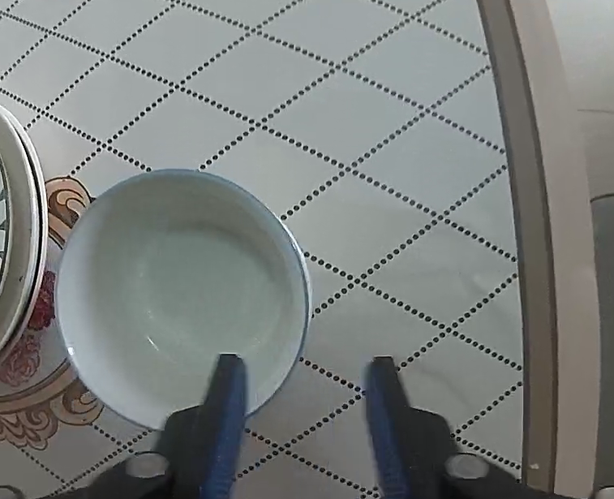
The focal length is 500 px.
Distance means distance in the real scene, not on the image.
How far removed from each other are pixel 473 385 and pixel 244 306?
0.473ft

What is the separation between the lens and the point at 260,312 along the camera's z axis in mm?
259

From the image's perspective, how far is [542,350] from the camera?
0.280 meters

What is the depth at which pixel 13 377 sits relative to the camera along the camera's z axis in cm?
30.5

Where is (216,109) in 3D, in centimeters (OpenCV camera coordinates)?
(-5.7, -8.8, 30.4)

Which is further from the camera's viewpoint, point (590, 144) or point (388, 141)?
point (590, 144)

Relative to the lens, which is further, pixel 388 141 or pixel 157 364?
pixel 388 141

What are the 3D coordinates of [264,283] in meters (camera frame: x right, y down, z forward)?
(-0.022, 0.017, 0.256)

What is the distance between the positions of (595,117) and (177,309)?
106.8 centimetres

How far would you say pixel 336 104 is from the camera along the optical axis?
0.298m

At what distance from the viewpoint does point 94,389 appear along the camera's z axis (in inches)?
7.99

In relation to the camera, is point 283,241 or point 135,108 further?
point 135,108

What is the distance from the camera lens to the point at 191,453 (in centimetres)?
8.6

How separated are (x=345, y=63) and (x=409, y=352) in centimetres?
18.1

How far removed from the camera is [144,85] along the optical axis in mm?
308

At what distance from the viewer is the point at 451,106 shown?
0.292 metres

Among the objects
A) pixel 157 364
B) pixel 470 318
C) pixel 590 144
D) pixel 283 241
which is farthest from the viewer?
pixel 590 144

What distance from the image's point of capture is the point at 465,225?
11.35 inches

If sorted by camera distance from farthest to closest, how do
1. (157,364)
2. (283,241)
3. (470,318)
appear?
(470,318), (157,364), (283,241)

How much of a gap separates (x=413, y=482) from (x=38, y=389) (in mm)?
309

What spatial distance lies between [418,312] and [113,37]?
0.275 metres

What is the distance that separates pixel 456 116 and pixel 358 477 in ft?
0.755

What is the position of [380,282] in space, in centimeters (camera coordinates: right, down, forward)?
(4.3, 1.9, 29.1)
